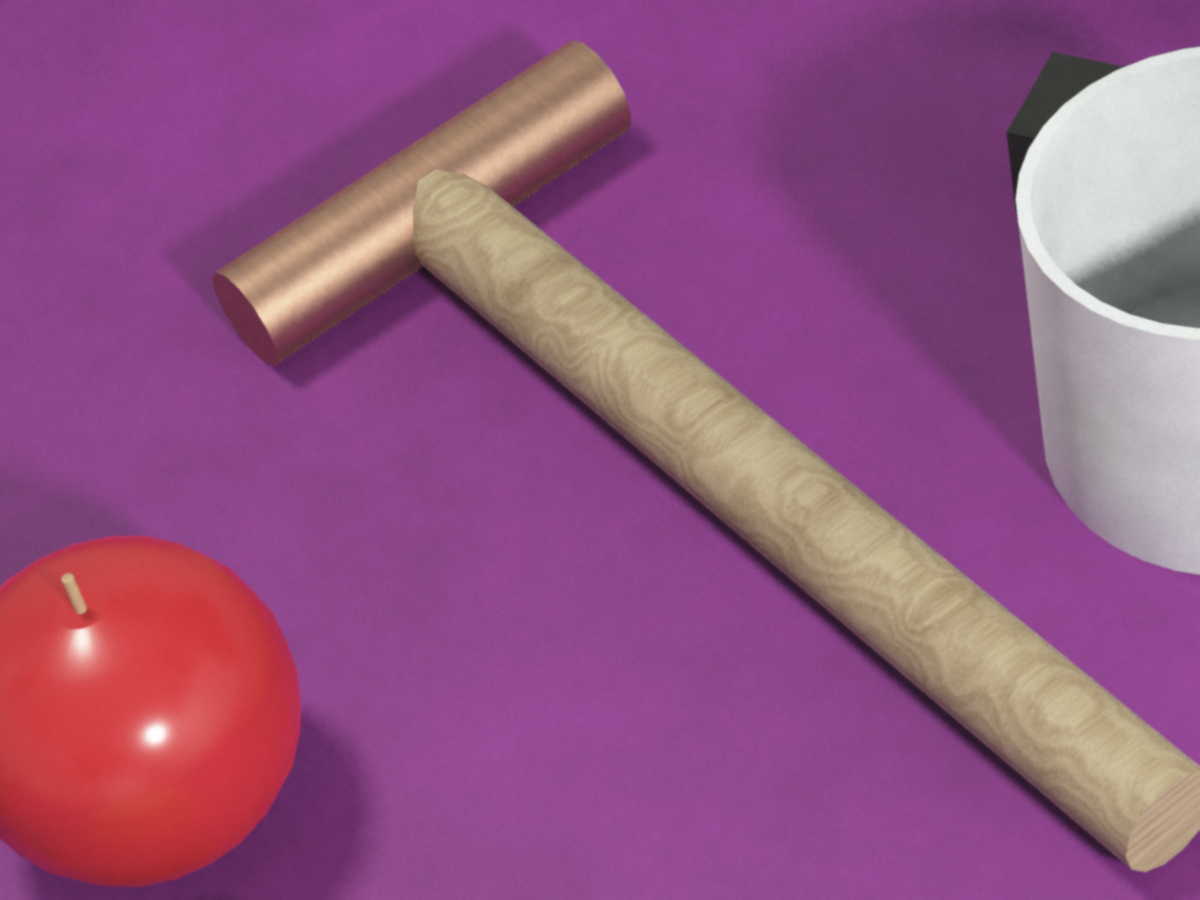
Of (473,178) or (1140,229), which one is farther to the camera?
(473,178)

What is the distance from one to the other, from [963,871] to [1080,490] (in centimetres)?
9.7

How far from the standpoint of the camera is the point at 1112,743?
2.424ft

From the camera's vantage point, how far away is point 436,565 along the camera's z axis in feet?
2.739

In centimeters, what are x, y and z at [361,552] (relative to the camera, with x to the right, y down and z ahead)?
(-5.5, 2.4, 84.1)

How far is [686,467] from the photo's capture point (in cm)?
81.8

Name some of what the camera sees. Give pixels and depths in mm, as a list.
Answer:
- hammer (704, 435): 815 mm

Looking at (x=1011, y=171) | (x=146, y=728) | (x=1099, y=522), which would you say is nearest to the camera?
(x=146, y=728)

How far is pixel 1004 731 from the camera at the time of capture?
75.3 centimetres

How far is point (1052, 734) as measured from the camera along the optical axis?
745 millimetres

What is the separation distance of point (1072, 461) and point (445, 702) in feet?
0.488

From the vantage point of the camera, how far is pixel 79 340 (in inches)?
35.58

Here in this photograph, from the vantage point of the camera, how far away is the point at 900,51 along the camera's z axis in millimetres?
924

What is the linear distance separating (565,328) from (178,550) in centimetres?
12.1

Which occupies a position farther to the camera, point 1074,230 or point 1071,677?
point 1074,230

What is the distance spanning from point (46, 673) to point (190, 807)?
4.0 centimetres

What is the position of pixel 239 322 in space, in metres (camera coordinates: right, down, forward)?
(-0.088, -0.031, 0.885)

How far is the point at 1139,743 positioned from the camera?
0.738 m
